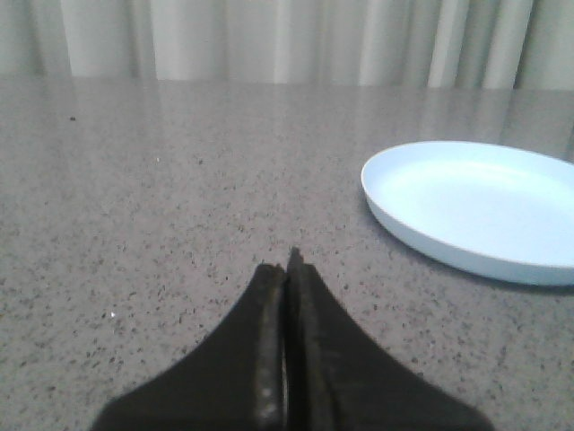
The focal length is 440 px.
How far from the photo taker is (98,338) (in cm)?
20.2

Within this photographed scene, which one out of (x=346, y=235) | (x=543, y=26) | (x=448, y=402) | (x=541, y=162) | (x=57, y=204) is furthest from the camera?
(x=543, y=26)

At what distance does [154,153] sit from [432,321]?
292 millimetres

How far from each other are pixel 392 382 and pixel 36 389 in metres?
0.170

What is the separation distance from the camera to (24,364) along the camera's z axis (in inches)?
7.42

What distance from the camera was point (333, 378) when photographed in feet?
0.213

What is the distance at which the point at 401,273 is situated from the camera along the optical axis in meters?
0.253

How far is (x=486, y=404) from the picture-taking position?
0.579ft

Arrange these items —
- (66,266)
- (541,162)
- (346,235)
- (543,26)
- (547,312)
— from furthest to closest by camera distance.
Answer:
(543,26), (541,162), (346,235), (66,266), (547,312)

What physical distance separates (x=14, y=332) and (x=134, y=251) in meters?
0.075

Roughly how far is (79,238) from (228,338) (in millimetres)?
234

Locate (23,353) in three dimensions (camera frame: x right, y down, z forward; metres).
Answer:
(-0.115, 0.069, 0.194)

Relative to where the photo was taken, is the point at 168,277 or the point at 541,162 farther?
the point at 541,162

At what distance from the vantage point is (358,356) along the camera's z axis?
0.072m

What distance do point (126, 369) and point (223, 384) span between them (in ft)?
0.479

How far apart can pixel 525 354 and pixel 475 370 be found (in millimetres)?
28

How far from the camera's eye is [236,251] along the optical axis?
0.876 feet

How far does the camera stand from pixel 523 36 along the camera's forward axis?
67.0cm

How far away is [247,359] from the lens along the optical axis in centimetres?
6.9

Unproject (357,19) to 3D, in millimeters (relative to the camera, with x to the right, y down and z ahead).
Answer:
(103, -262, 658)

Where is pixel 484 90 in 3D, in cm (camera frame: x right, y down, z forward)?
(30.2, -16.1, 68.0)

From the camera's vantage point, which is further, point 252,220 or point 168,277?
point 252,220

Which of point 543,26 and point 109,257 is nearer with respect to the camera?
point 109,257
